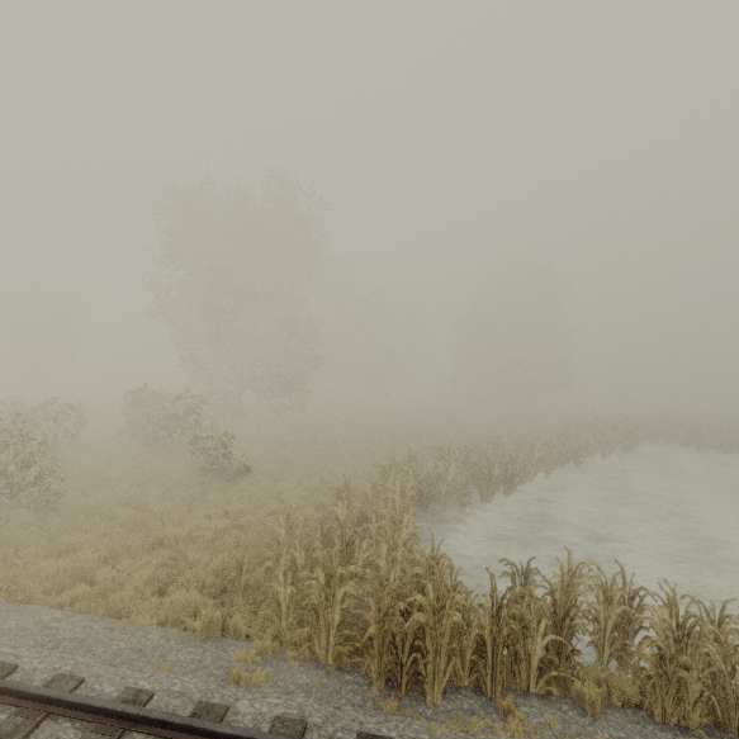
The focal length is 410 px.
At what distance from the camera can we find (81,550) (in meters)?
9.41

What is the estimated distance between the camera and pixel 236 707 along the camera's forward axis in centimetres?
523

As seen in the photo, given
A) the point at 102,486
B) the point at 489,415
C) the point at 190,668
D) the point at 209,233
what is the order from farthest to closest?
the point at 489,415 → the point at 209,233 → the point at 102,486 → the point at 190,668

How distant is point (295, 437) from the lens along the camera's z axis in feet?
80.1

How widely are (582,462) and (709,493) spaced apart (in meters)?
5.71

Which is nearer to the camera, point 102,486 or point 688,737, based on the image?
point 688,737

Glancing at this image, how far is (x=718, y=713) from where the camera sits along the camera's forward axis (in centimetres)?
543

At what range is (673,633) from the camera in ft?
19.3

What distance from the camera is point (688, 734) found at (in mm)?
5637

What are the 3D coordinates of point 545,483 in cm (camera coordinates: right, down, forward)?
(825, 534, 1950)

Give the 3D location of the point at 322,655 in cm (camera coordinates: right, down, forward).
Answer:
(-73, 442, 633)

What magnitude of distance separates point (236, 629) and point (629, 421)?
112 ft

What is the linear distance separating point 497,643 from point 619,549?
30.7ft

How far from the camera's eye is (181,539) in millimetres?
10268

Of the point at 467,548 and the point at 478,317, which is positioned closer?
the point at 467,548

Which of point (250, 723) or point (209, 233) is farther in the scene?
point (209, 233)

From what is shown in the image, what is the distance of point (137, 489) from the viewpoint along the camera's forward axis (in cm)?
1297

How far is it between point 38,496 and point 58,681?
7.65m

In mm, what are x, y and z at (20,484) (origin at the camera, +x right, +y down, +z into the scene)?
(-9832, 3243, 11132)

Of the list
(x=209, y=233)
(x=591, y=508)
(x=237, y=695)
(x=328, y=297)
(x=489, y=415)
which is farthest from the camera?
(x=328, y=297)

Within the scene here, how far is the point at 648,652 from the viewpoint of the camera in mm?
8284

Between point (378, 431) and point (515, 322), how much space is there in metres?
30.6
